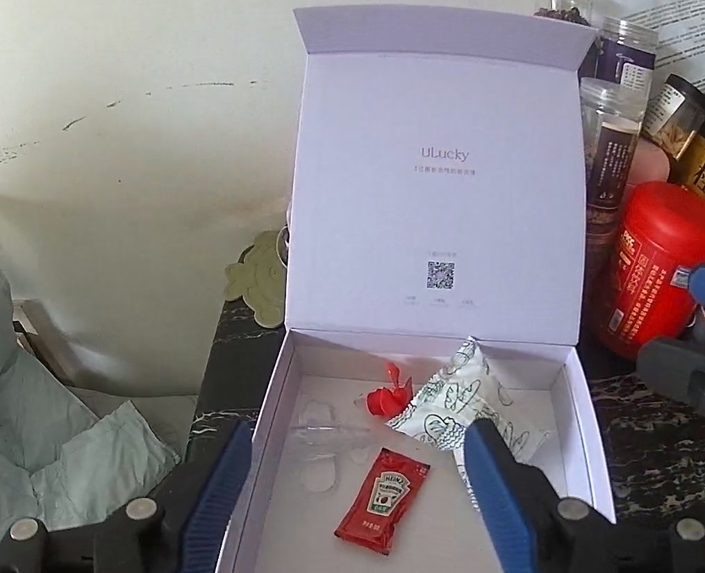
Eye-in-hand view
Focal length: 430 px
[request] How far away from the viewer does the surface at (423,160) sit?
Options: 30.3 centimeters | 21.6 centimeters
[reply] 30.3 centimeters
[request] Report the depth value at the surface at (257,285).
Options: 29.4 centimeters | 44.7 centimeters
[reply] 44.7 centimeters
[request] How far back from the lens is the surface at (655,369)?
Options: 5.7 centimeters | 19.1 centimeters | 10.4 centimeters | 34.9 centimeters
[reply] 10.4 centimeters
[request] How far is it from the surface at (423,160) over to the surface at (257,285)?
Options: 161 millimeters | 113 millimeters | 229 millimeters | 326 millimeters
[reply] 229 millimeters
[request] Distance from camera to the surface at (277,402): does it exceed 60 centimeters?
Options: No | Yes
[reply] No
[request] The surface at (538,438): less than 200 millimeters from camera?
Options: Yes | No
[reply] No
